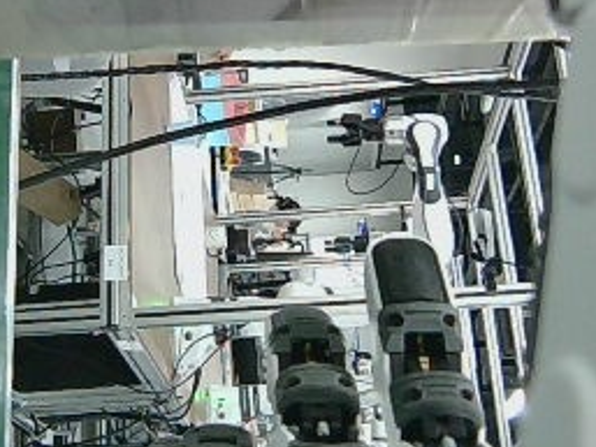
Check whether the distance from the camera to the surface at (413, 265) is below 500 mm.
Yep
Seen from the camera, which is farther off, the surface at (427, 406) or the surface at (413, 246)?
The surface at (413, 246)
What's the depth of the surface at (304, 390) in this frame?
226 mm
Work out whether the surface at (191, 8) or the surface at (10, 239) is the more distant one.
The surface at (10, 239)
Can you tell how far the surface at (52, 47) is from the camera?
209 mm
